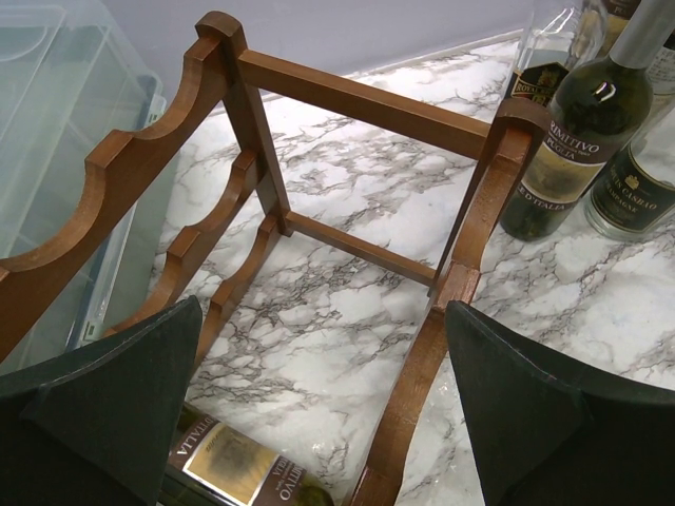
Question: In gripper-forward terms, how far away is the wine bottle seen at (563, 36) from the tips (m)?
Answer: 0.309 metres

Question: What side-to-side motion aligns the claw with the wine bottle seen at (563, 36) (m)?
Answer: 0.208 metres to the right

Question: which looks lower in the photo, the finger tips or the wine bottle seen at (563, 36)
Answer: the finger tips

